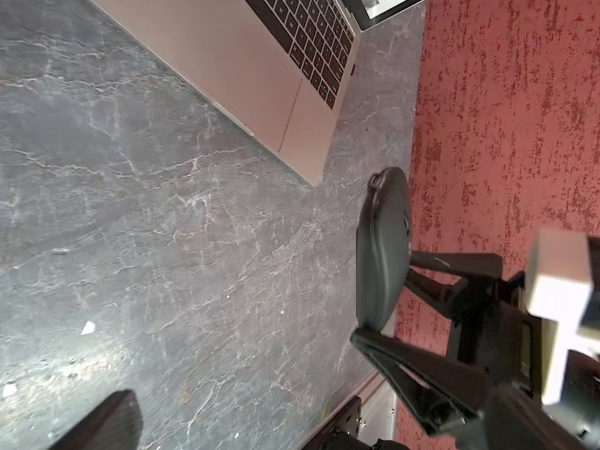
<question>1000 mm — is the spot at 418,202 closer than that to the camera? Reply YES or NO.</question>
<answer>YES</answer>
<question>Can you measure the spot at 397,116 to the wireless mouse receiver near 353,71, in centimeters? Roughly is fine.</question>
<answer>They're about 19 cm apart.</answer>
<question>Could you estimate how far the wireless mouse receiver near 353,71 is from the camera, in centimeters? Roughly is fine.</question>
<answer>Looks like 47 cm.</answer>
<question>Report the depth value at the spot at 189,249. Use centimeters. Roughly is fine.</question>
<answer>Its depth is about 31 cm.</answer>
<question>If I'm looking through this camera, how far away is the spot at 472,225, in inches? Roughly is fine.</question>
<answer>28 in, roughly.</answer>
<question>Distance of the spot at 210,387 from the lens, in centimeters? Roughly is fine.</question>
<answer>Its depth is about 36 cm.</answer>
